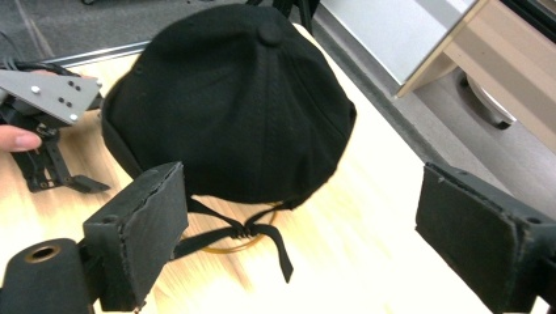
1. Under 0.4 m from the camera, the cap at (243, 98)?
Yep.
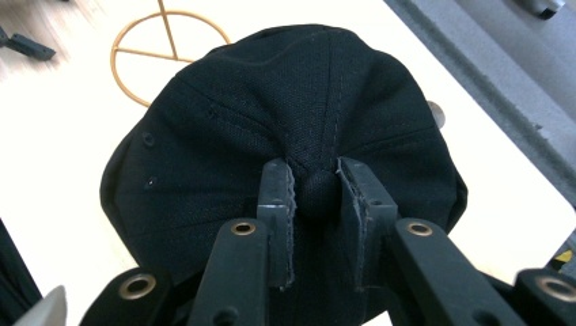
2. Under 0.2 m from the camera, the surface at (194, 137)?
Yep.
